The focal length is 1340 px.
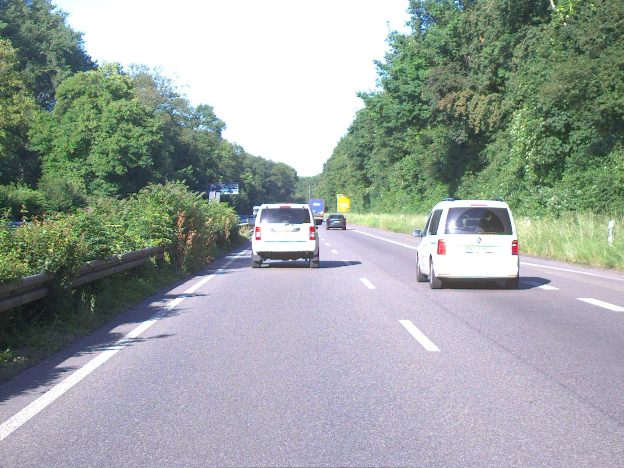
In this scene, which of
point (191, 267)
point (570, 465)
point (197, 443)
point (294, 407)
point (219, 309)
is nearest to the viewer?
point (570, 465)

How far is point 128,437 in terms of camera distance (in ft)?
29.6

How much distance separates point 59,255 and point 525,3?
5377 cm

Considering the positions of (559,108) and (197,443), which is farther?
(559,108)

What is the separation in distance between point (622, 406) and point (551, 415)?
0.83 m

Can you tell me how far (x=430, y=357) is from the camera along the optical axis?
1420 centimetres

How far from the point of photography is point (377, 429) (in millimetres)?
9501

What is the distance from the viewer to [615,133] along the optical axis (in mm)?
47518

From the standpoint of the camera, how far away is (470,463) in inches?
326

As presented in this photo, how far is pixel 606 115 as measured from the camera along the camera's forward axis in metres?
46.1

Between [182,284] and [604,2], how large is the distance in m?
27.6

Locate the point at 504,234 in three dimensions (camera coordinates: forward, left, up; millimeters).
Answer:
(25190, -3627, -11)

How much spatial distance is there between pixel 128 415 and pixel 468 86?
234 ft

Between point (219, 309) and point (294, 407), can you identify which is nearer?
point (294, 407)

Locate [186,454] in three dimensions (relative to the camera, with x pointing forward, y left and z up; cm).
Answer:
(843, 79, -138)

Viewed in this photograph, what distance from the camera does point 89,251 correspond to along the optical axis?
1739 centimetres

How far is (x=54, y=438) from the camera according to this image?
8.84 m

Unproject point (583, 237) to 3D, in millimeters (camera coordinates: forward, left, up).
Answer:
(40983, -8320, -113)

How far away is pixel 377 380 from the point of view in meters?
12.2

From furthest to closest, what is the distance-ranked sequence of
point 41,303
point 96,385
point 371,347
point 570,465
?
point 41,303, point 371,347, point 96,385, point 570,465

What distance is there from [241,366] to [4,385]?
2472 mm

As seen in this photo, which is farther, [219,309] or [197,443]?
[219,309]

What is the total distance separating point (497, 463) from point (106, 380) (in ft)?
16.1
